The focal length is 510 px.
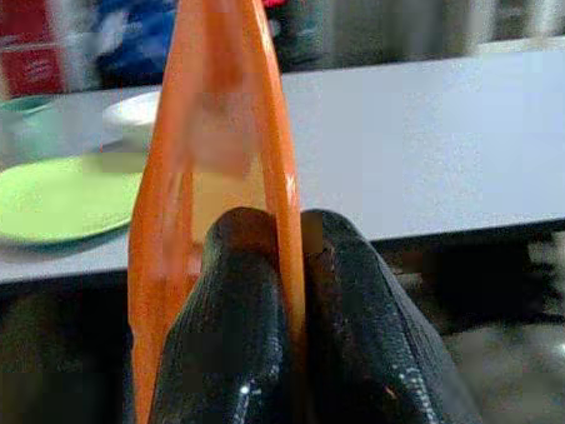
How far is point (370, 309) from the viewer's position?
0.213ft

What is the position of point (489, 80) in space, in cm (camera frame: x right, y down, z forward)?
(35.8, -22.9, 89.3)

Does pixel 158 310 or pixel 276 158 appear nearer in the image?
pixel 276 158

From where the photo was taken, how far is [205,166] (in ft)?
0.535

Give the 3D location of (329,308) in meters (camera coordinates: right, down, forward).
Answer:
(0.006, 0.012, 0.067)

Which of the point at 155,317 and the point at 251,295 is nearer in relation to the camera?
the point at 251,295

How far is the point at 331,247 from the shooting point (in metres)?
0.076

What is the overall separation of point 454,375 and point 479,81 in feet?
3.013

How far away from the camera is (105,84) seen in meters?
1.092

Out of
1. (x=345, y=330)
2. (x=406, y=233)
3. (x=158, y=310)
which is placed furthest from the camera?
(x=406, y=233)

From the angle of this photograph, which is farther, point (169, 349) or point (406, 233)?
point (406, 233)

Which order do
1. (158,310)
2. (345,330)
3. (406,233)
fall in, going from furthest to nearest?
(406,233)
(158,310)
(345,330)

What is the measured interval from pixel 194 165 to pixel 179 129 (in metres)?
0.014

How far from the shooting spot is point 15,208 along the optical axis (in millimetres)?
485

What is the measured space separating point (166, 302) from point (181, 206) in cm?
3.6

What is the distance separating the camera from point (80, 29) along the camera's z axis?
102.8cm

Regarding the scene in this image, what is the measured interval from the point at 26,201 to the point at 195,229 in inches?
15.56

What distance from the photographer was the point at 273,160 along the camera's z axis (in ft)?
0.253

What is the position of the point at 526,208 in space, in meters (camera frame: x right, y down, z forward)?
(0.210, -0.004, 0.452)

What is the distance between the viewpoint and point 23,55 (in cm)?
98.3

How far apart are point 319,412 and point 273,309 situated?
14 millimetres

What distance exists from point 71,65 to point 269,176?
1.081 metres

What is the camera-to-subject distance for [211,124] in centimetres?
15.2
